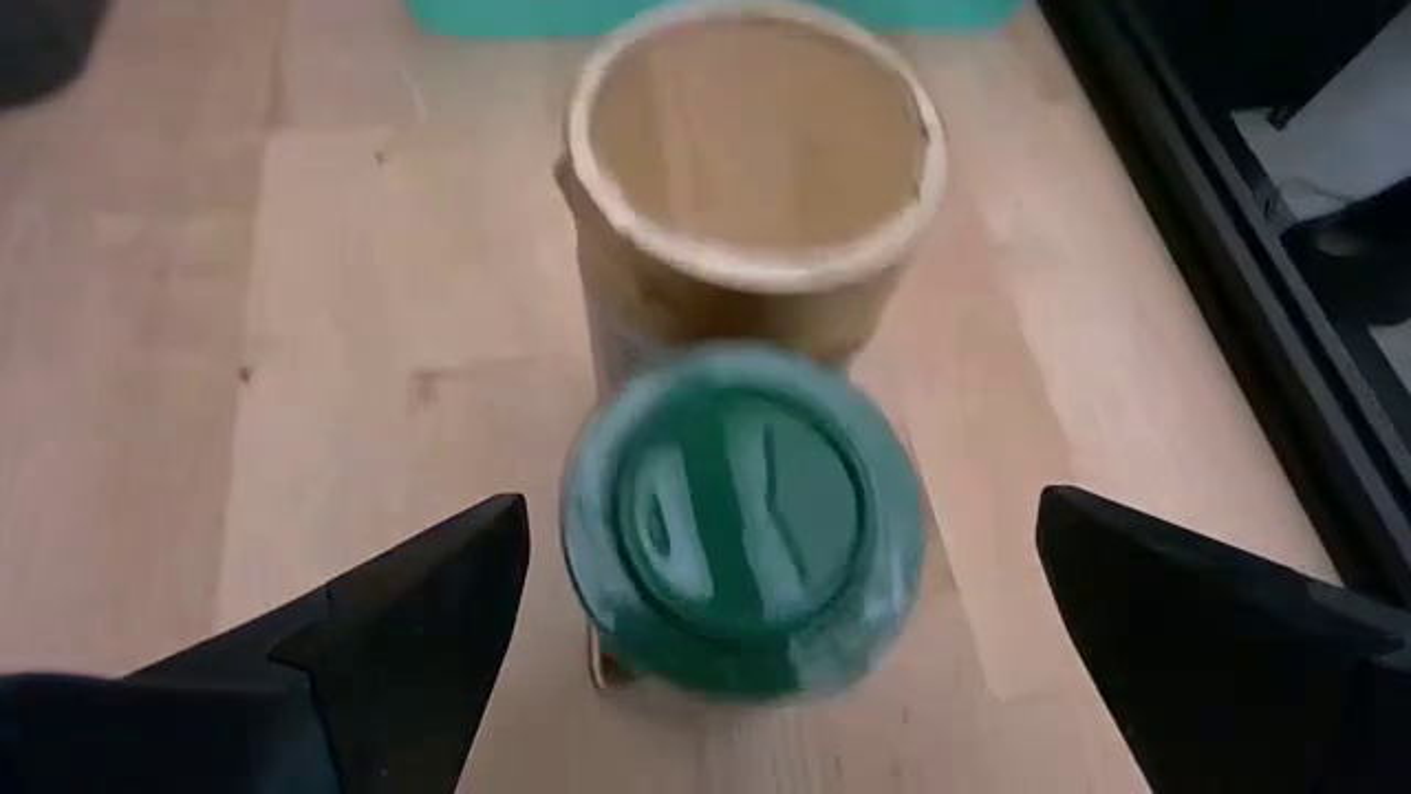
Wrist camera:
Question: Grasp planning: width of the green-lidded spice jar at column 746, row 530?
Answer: roughly 4.2 cm

